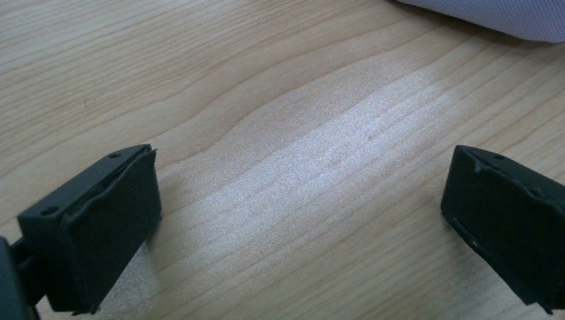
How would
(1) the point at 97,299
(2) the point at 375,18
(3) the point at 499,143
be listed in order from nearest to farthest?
1. (1) the point at 97,299
2. (3) the point at 499,143
3. (2) the point at 375,18

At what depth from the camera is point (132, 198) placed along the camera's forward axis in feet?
0.235

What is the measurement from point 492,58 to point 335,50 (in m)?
0.067

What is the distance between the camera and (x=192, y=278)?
0.089m

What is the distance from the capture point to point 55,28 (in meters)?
0.126

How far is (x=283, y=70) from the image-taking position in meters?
0.119

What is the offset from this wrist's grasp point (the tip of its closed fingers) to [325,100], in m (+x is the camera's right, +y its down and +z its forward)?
(0.007, -0.025, 0.001)

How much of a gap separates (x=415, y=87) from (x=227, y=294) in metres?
0.103

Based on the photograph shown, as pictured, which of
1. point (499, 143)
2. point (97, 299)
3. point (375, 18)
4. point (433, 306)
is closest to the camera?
point (97, 299)

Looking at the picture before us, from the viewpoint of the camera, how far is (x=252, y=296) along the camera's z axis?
8.7cm

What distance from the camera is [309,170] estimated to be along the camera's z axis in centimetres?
10.2

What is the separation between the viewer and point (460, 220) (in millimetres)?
80

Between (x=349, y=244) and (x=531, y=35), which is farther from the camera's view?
(x=531, y=35)

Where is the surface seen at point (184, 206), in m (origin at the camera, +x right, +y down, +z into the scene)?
(-0.033, 0.015, 0.097)

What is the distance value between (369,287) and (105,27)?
14.8 centimetres

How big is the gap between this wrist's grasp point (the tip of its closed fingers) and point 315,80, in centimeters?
3.5

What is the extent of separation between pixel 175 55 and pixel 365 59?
0.080m

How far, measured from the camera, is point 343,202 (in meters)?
0.098

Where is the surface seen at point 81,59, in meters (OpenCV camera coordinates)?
(-0.084, -0.042, 0.120)

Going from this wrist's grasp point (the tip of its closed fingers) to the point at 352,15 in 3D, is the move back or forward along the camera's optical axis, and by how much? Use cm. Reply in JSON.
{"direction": "forward", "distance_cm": 1.9}

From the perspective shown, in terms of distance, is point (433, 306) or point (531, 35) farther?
point (531, 35)

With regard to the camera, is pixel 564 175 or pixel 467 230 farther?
pixel 564 175

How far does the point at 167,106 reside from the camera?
0.111m

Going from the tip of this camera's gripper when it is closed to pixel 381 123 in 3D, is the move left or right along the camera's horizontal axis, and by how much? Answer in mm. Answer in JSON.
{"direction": "right", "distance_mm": 28}

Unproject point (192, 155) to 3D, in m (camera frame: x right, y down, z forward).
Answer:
(-0.032, -0.002, 0.104)

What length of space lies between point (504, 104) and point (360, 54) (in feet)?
0.197
